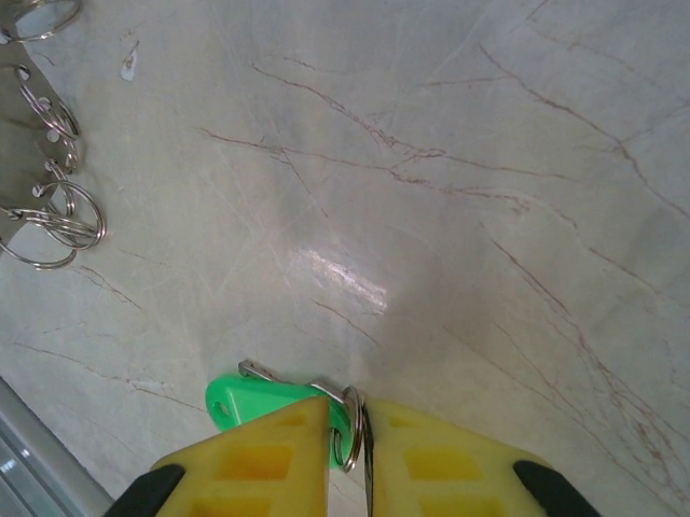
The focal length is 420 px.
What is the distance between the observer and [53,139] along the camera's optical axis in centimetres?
13.3

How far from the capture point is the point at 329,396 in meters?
0.102

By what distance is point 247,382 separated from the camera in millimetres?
114

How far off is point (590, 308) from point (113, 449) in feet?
0.561

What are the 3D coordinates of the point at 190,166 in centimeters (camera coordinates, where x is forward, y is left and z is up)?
(11.1, 3.9, 2.5)

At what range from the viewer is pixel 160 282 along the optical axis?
0.127 meters

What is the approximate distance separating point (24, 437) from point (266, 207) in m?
0.201

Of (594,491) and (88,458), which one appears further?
(88,458)

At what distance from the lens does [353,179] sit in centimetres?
8.8

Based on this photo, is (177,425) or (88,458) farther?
(88,458)

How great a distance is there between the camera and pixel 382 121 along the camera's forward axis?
83 mm

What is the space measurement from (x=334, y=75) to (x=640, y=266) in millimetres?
65

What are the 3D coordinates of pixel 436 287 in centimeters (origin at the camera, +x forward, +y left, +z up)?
(8.4, -1.9, -0.5)

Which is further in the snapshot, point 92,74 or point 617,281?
point 92,74

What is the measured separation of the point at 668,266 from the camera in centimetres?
6.5

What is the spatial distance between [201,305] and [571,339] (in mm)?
92

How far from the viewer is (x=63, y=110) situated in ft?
0.432

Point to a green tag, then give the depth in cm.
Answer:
(253,397), 11.2 cm
